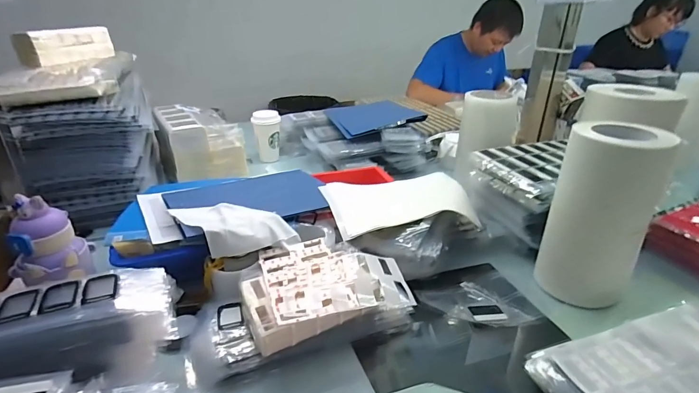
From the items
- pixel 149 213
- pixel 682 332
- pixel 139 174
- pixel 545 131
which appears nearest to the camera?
pixel 682 332

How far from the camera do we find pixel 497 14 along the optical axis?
1726 mm

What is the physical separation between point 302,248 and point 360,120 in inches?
26.05

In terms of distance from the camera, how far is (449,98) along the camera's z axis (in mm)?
1804

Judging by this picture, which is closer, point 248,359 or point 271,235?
point 248,359

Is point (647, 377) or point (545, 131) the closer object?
point (647, 377)

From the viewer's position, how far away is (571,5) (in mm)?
920

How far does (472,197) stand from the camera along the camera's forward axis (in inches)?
33.63

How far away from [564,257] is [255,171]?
0.827m

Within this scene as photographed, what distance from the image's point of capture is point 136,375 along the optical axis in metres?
0.487

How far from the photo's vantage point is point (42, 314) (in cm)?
41.7

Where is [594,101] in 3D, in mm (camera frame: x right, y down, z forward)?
(603, -235, 933)

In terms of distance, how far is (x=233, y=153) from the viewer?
1.008 meters

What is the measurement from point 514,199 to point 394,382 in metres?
0.390

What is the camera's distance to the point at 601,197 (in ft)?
1.909

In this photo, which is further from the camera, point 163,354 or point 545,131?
point 545,131

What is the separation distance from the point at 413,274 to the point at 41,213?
580 millimetres

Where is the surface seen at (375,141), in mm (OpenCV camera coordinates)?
(73, -155, 1049)

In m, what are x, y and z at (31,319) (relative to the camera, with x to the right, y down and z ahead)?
(-0.352, 0.136, 0.412)

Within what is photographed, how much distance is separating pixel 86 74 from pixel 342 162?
60.8 cm

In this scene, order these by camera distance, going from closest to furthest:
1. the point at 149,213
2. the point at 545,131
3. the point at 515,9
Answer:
the point at 149,213 → the point at 545,131 → the point at 515,9

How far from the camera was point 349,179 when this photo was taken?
0.932 m

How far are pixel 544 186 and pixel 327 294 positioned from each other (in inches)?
17.38
